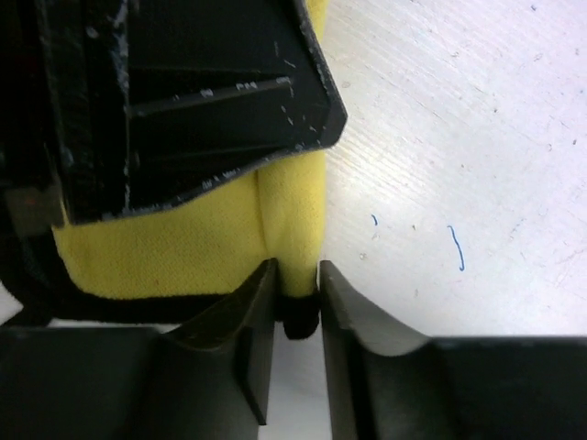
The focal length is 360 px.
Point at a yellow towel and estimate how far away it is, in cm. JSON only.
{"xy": [200, 247], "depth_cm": 14.0}
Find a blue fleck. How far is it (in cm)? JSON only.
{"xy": [449, 226], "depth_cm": 17.3}
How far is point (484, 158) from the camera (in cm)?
17.1
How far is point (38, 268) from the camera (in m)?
0.14
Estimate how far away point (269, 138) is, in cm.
10.0
